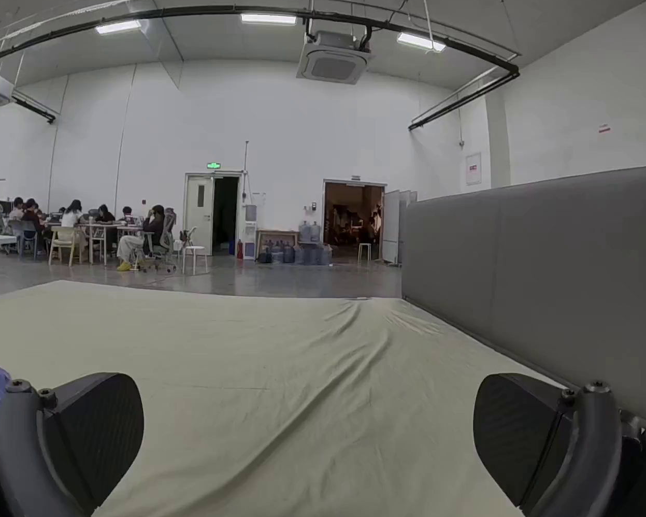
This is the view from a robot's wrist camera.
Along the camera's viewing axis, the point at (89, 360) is 56.6 cm out.
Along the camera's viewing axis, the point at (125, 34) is 447.3 cm out.
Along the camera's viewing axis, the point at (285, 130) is 683.2 cm out.
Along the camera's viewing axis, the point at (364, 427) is 49.0 cm out.
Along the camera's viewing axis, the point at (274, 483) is 34.2 cm out.
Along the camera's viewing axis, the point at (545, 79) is 477.0 cm out.
